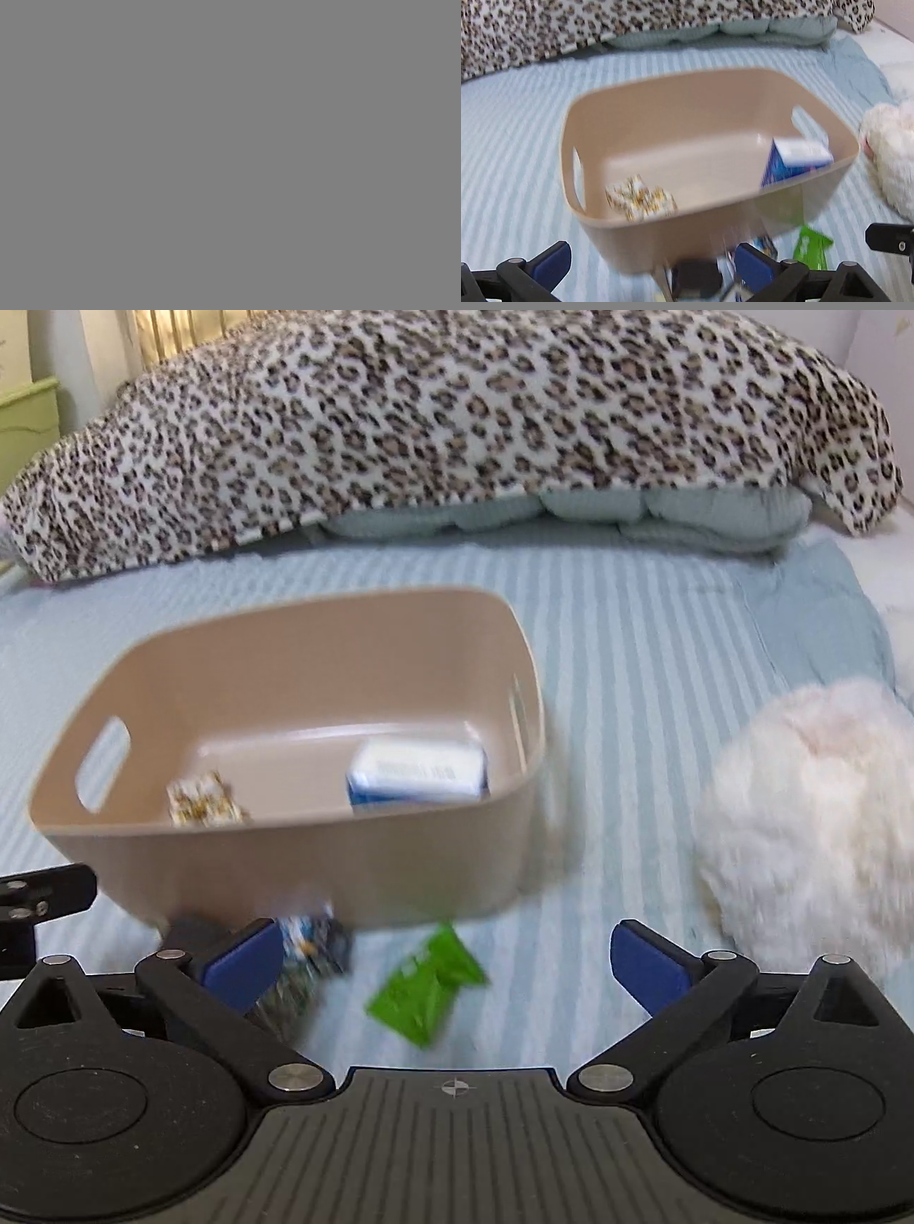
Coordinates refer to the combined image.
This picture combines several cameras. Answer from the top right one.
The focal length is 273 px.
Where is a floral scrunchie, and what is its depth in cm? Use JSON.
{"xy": [640, 198], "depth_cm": 32.5}
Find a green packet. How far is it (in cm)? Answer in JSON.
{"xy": [812, 248], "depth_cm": 25.9}
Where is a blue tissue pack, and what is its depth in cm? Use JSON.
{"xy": [793, 160], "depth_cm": 24.6}
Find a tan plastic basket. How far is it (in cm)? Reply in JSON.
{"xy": [709, 229], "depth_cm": 21.8}
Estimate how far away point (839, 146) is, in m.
0.26
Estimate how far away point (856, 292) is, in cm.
7.0
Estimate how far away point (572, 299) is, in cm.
25.6
